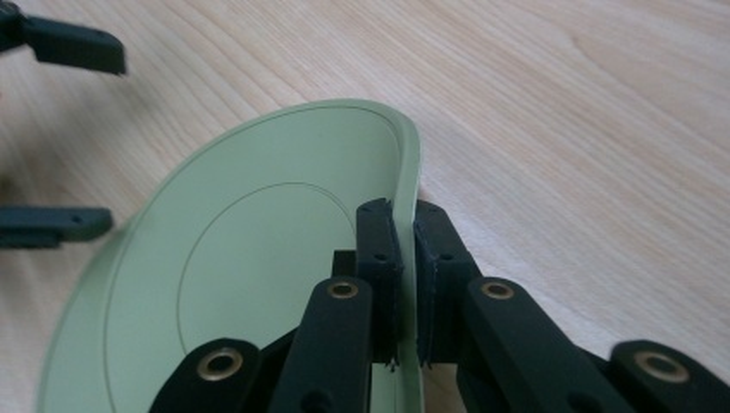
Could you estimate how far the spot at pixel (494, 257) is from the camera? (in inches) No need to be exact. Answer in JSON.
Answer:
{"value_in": 6}
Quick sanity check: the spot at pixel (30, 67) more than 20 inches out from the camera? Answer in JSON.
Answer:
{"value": false}
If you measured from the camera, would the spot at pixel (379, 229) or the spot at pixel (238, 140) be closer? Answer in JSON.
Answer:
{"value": "spot at pixel (379, 229)"}
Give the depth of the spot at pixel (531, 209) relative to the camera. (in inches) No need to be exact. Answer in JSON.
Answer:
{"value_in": 6}
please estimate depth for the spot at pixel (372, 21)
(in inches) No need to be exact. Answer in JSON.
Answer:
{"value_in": 8}
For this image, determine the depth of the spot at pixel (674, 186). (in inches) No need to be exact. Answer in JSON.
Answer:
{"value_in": 5}
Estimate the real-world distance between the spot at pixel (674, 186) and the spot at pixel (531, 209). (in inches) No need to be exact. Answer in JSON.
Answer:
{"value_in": 2}
